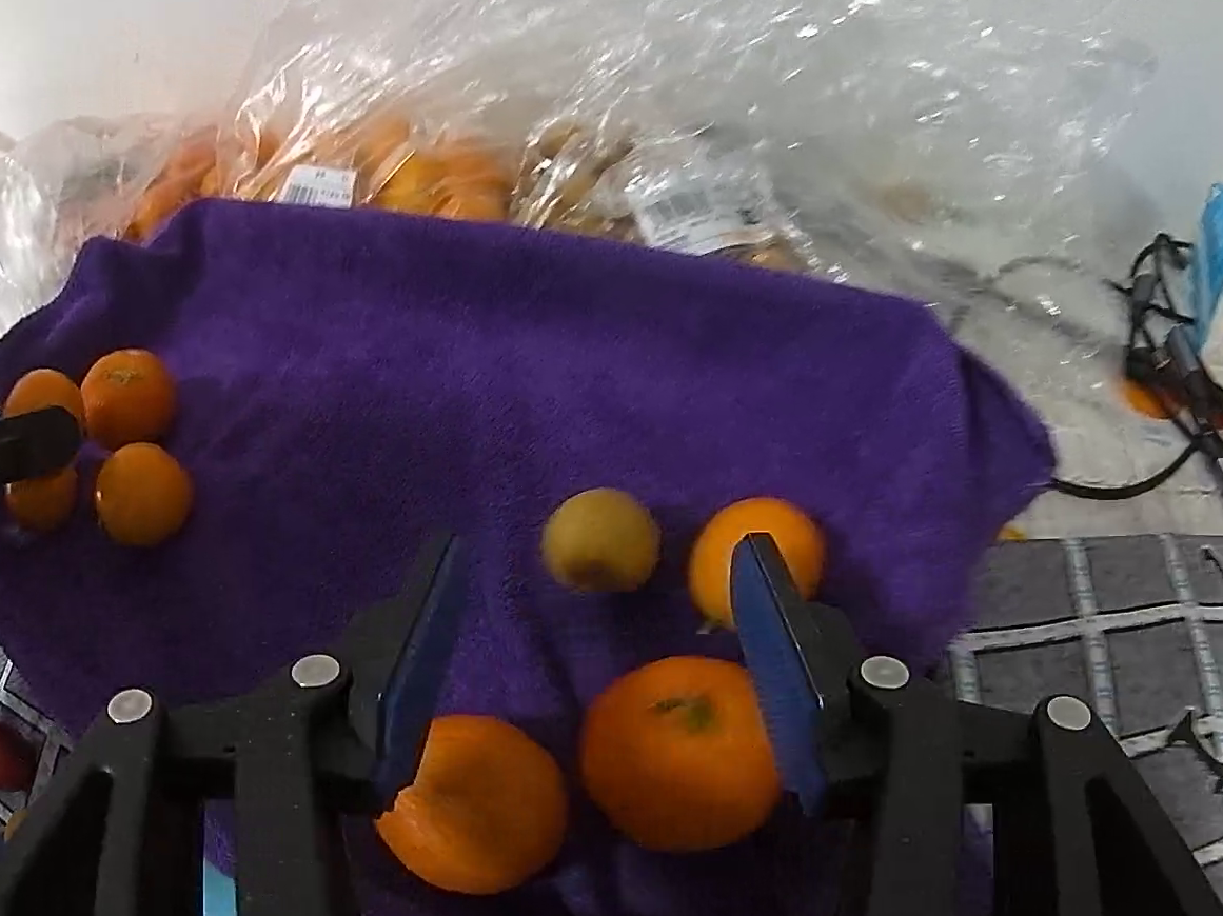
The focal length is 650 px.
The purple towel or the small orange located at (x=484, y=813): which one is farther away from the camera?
purple towel

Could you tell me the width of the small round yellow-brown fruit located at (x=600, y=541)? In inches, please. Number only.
1

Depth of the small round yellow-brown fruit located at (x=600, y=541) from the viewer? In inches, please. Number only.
6

